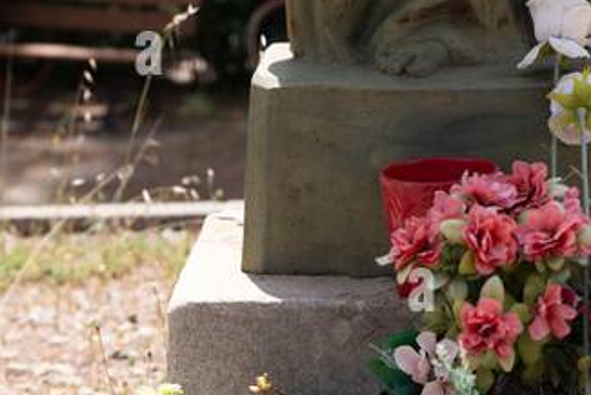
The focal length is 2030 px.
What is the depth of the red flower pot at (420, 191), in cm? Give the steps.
Edge pixels: (388, 234), (495, 165)
Real span ≈ 18.6 cm
Apparent span = √((495 − 388)² + (234 − 165)²) = 127 px
Depth = focal length × real span ÷ apparent span = 2030 × 18.6 ÷ 127 = 297.3 cm
